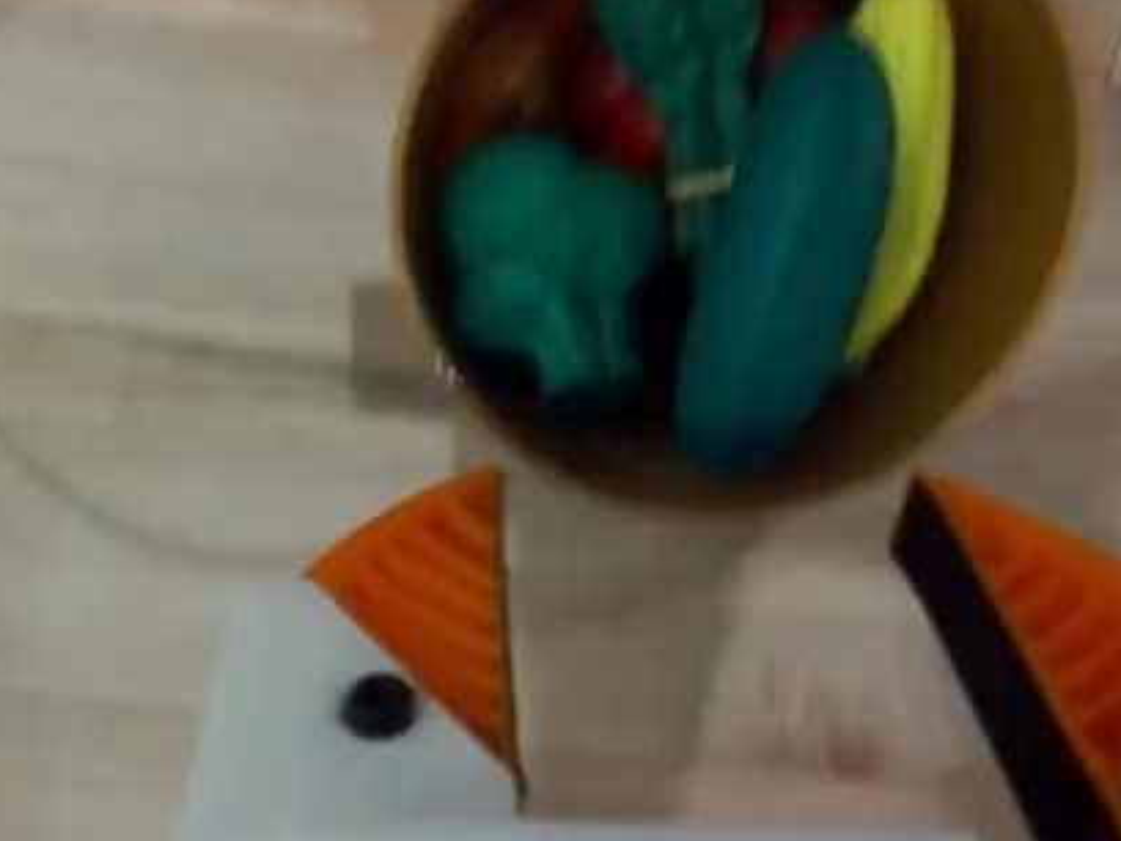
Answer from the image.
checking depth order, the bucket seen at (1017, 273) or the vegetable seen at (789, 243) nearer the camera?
The vegetable.
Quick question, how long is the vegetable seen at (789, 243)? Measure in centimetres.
8.7 centimeters, roughly.
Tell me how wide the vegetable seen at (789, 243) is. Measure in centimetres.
Roughly 3.0 centimeters.
